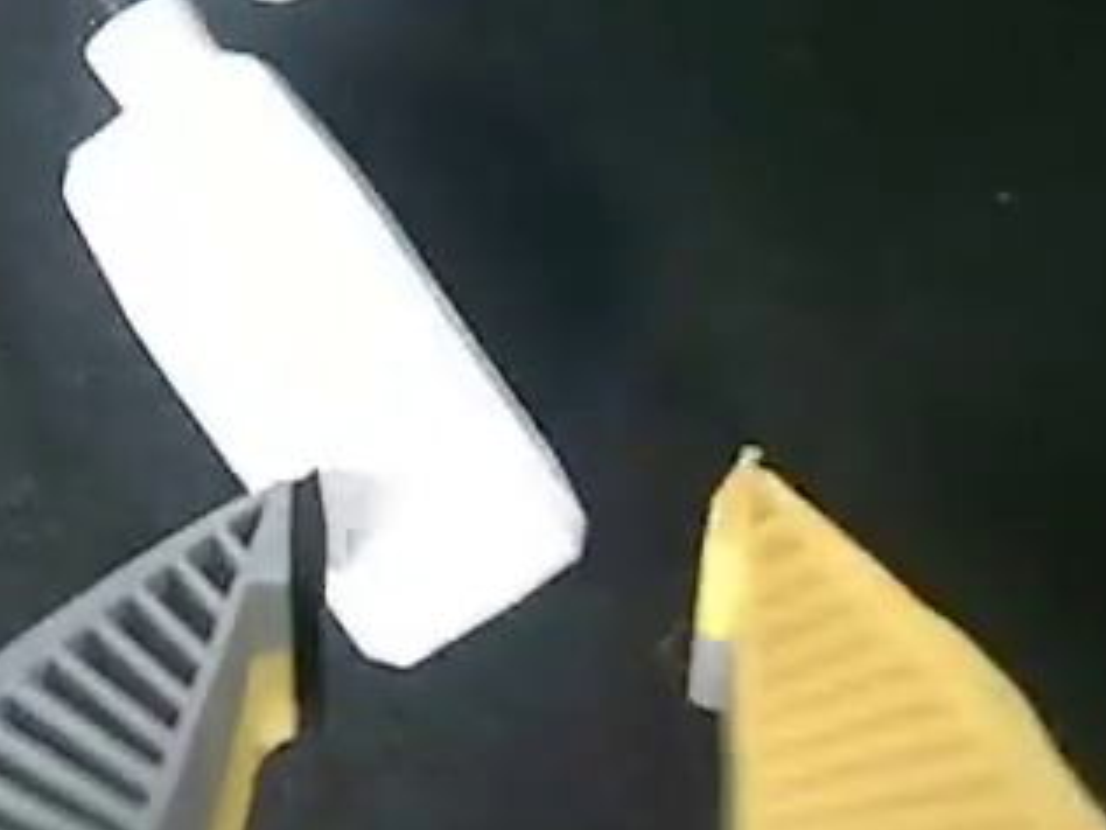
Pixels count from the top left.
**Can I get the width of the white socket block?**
about 0.023 m

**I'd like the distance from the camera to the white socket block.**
about 0.122 m

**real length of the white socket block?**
about 0.056 m

